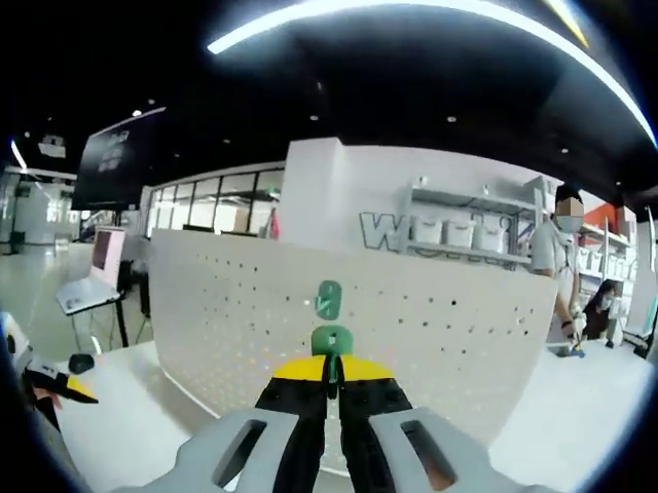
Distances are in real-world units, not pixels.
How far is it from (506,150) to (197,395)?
11.223 ft

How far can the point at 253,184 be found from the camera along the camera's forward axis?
3754 mm

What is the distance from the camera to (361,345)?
21.9cm

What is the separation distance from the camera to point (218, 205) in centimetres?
405.2

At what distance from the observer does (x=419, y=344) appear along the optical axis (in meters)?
0.200

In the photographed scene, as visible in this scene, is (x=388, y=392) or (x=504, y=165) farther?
(x=504, y=165)

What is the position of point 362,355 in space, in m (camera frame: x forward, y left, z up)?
(0.219, -0.033, -0.112)

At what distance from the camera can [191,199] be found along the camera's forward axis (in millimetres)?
4261

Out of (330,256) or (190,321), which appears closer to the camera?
(330,256)

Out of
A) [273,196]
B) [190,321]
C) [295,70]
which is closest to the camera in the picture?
[190,321]

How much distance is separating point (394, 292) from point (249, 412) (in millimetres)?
181

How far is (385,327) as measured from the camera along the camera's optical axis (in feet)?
0.695

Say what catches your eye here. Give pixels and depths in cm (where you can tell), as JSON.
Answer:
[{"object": "laptop", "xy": [87, 293]}, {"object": "green hook", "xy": [331, 340], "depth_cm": 12.3}, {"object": "long ceiling light strip", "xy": [452, 4]}]

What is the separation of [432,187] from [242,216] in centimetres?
330.0

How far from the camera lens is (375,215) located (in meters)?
2.644

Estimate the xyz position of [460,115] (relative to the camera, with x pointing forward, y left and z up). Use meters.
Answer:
(1.752, -1.419, 1.548)

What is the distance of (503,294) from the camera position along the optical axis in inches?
6.76

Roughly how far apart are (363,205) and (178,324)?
101.42 inches
